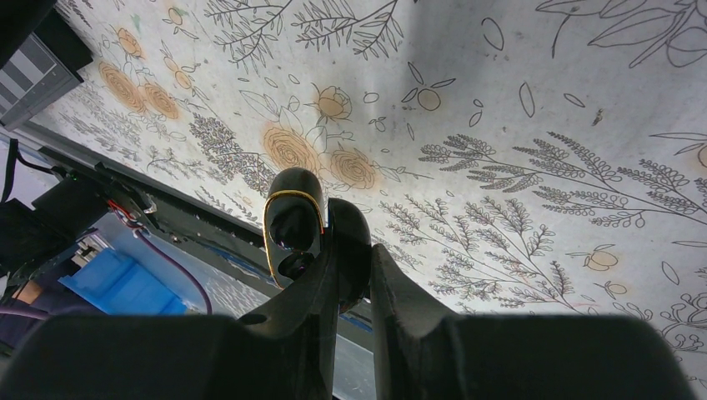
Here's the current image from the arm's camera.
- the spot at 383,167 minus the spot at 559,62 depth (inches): 2.8
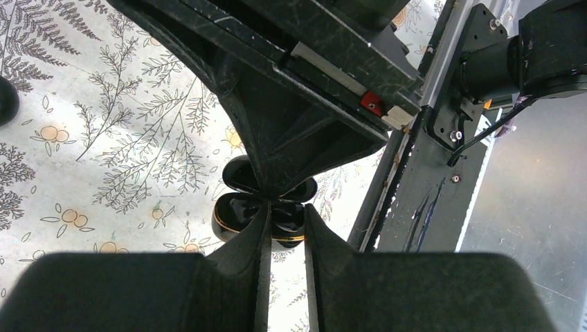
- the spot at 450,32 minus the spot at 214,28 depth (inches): 11.7
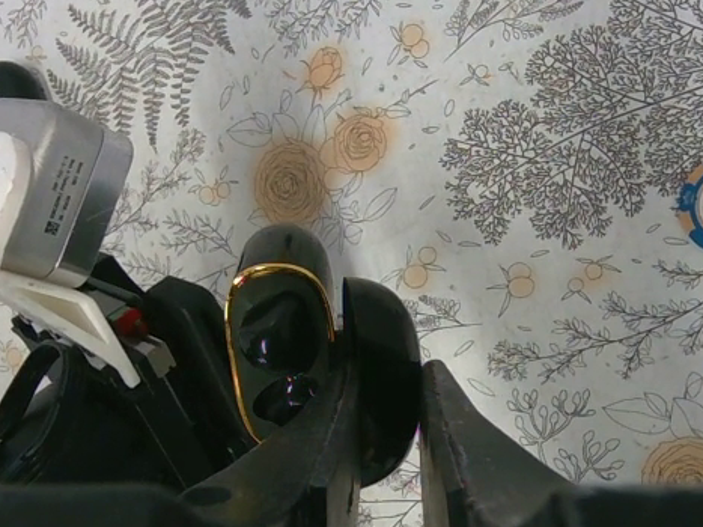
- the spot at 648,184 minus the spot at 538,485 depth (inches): 7.0
